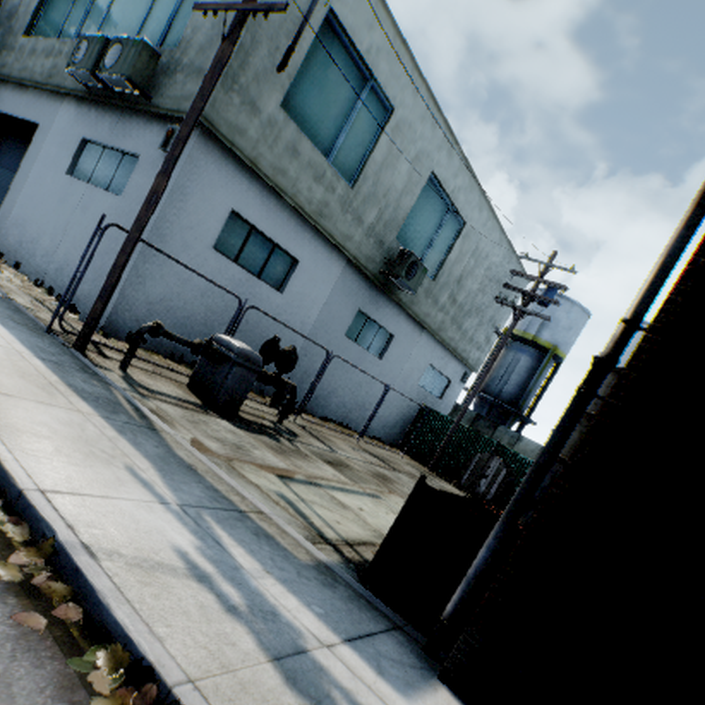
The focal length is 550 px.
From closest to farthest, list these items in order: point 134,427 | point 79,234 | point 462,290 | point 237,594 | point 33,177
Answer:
point 237,594 → point 134,427 → point 79,234 → point 33,177 → point 462,290

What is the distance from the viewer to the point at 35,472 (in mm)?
3801

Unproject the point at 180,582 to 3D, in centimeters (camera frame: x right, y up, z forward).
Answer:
(-115, -154, 344)

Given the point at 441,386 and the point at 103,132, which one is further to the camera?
the point at 441,386

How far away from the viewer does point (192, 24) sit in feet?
41.5

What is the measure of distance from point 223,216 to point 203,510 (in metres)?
9.41

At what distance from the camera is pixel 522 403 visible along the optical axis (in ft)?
116

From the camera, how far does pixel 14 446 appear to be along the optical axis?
4026mm

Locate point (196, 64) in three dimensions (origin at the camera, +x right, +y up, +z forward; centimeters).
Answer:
(-340, 611, 1214)

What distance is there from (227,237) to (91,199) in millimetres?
3392

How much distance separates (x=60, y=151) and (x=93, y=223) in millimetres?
3370

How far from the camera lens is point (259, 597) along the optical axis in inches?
151

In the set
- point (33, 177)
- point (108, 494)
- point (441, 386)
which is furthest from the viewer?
point (441, 386)

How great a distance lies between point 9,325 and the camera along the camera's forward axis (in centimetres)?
793

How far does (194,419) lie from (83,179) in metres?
8.84

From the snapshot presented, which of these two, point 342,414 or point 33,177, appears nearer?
point 33,177

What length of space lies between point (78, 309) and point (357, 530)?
869cm

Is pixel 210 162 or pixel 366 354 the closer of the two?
pixel 210 162

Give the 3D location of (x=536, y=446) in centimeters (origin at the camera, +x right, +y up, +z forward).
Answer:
(901, -484, 2827)

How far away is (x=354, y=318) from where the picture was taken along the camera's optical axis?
18.7m

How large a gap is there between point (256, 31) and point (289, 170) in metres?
2.95

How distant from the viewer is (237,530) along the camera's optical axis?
16.0 feet

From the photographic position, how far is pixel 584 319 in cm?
3654
